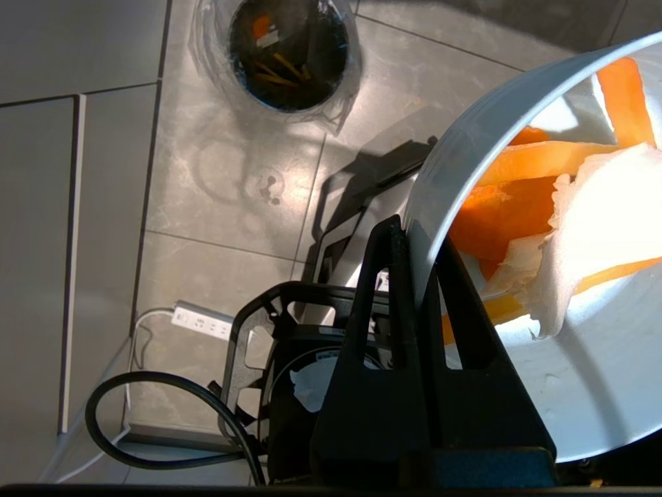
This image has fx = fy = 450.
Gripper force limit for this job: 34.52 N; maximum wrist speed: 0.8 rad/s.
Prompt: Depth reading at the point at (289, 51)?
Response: 83.1 centimetres

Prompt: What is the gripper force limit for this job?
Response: The gripper force limit is 34.52 N.

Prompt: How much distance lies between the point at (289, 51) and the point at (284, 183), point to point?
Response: 34.8 centimetres

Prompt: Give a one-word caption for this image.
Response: Cleanup

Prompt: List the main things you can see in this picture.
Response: Gripper, white container, orange strips, crumpled white material, lined bin, power strip, cables, tiled floor

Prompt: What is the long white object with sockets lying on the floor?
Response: It is a power strip.

